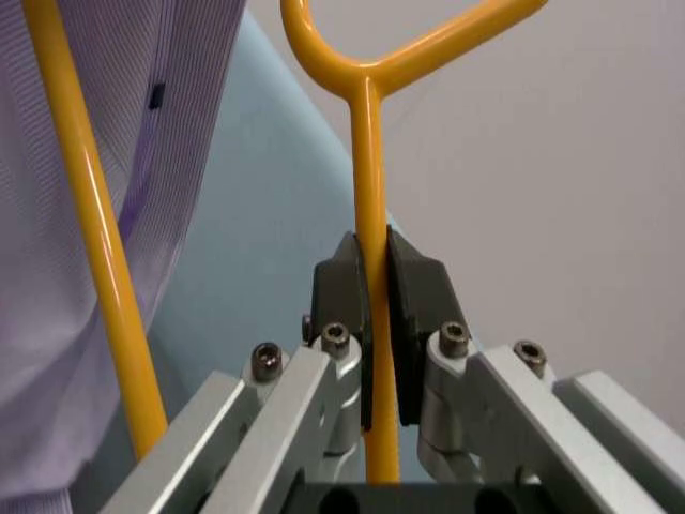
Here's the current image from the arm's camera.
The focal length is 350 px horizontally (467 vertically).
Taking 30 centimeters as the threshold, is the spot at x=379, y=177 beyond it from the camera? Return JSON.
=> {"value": false}
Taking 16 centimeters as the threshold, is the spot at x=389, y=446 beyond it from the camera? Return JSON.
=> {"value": false}
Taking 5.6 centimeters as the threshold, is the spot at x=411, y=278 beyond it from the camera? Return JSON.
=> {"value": true}
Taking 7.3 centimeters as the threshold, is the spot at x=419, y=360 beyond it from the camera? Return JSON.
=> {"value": true}
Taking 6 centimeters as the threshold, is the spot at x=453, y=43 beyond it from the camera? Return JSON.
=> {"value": true}
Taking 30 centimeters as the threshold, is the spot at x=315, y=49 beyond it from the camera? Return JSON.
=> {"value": false}
